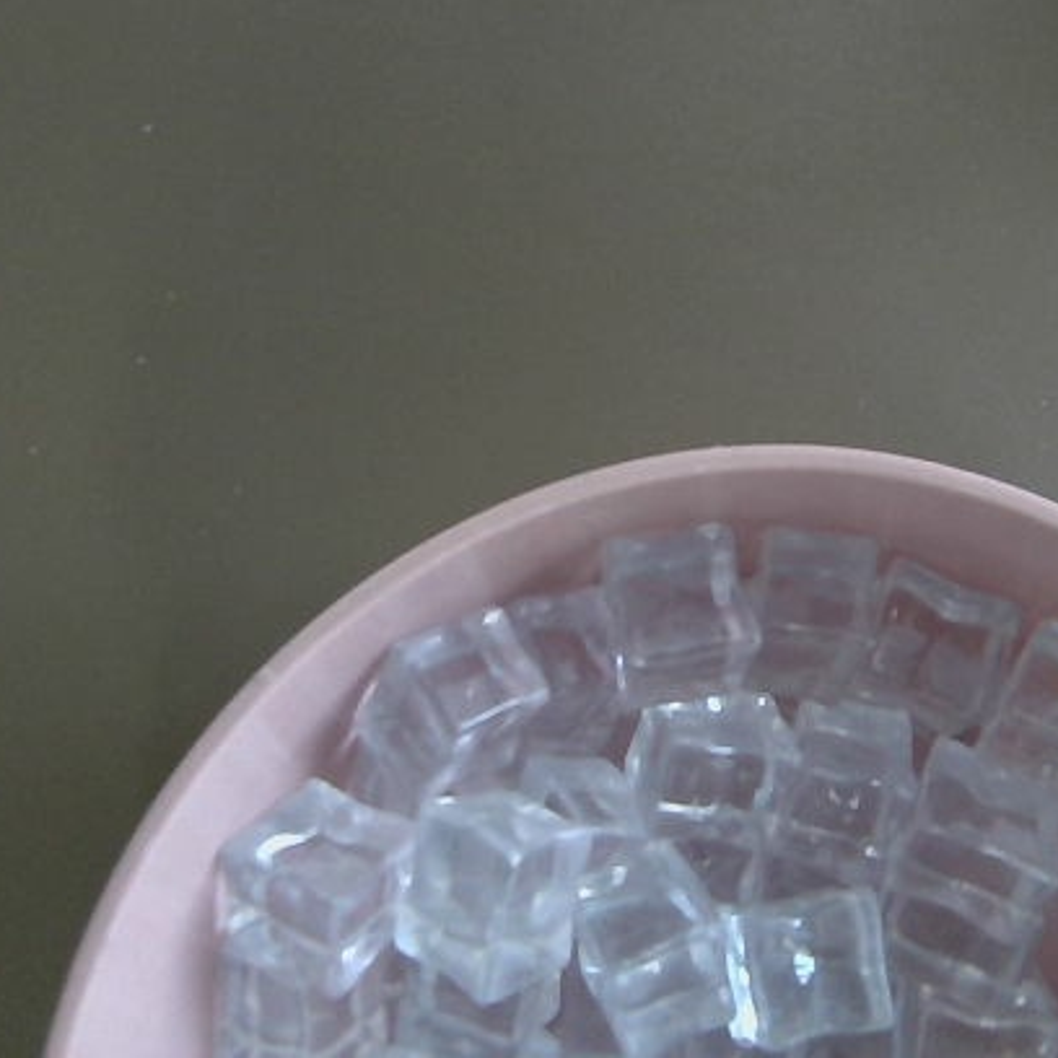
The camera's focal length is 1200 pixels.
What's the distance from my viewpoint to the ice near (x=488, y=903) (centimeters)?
18.9cm.
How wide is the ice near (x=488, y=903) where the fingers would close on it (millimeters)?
26mm.
